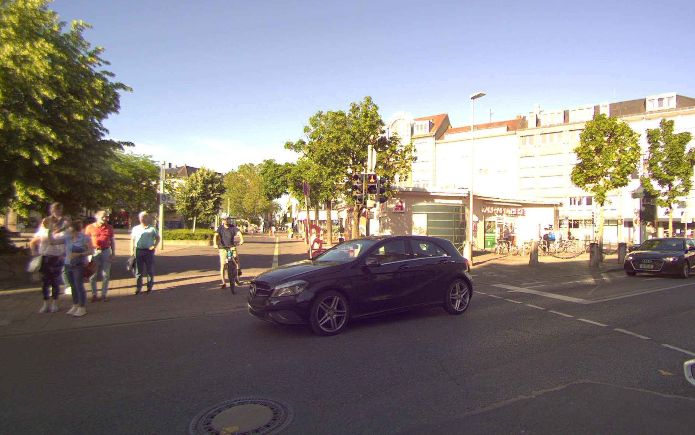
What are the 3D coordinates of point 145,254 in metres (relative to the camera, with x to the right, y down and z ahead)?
(-4.68, 0.81, 8.44)

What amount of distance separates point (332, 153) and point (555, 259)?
41.2ft

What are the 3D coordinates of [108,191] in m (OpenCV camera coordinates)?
(-6.81, -0.71, 10.41)

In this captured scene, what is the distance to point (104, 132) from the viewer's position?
11.4 metres

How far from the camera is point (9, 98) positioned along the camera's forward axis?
8305 mm

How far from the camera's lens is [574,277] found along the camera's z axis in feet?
42.8

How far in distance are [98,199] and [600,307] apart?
41.4 ft

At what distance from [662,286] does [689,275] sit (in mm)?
4466

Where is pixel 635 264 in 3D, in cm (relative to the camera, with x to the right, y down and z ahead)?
(1054, 164, 1318)

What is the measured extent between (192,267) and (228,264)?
5.17 meters

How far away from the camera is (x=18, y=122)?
8.29 metres

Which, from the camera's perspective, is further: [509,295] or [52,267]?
[509,295]

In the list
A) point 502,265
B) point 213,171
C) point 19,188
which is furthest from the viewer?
point 213,171

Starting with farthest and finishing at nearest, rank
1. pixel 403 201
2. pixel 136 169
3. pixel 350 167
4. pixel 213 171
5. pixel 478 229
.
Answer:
pixel 136 169
pixel 213 171
pixel 478 229
pixel 403 201
pixel 350 167

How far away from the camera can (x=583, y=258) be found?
19.9 meters

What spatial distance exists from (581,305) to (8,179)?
13305mm

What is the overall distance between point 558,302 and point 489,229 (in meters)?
21.3

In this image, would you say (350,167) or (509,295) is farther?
(350,167)

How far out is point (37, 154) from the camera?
8.46m

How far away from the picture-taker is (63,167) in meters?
9.42

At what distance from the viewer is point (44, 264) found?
663 centimetres

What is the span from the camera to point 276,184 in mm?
25234

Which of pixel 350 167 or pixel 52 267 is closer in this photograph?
pixel 52 267
